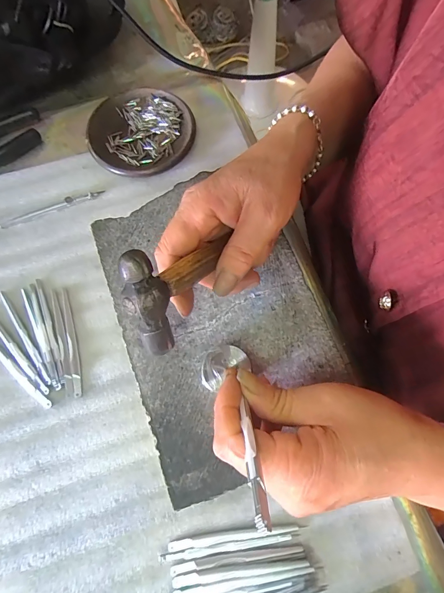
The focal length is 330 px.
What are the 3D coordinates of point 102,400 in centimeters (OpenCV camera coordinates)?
(-10.5, 9.2, 29.0)

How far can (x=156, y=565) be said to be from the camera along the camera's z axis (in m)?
0.258

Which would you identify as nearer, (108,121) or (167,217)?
(167,217)

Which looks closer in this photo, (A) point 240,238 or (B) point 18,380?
(A) point 240,238

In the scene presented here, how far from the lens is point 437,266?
19.4 centimetres

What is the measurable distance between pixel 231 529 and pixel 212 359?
14.9cm

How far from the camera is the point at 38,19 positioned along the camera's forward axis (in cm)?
37.9

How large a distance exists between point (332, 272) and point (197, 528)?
266 millimetres

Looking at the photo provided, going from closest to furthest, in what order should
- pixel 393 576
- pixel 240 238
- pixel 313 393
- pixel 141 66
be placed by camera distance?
pixel 313 393
pixel 240 238
pixel 393 576
pixel 141 66

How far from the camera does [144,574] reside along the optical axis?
0.256 meters

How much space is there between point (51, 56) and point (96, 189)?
0.159m

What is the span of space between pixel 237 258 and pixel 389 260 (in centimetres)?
10.2

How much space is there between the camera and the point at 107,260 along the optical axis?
267 mm

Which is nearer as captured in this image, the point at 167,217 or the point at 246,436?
the point at 246,436

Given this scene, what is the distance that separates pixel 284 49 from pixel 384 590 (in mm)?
1469

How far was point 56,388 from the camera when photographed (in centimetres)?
29.0

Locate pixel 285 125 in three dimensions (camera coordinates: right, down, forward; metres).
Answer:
(0.046, -0.122, 0.235)

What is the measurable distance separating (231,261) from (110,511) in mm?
227

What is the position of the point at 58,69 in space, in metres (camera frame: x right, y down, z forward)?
(-0.184, -0.256, 0.370)

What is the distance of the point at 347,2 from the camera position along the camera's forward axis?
270 millimetres

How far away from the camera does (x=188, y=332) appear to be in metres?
0.252

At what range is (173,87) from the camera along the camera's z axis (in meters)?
0.396

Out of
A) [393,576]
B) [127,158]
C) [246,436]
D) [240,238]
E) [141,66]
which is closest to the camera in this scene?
[246,436]
